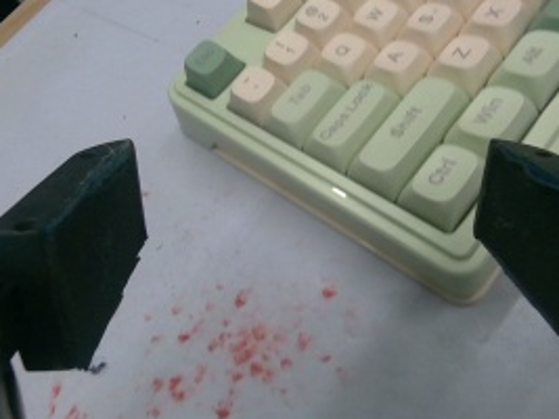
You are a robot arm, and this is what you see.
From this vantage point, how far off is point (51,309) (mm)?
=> 72
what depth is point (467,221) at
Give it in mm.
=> 122
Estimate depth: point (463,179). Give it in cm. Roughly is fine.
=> 12
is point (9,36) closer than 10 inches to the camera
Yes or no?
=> no
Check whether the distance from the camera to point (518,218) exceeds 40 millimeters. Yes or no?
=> yes
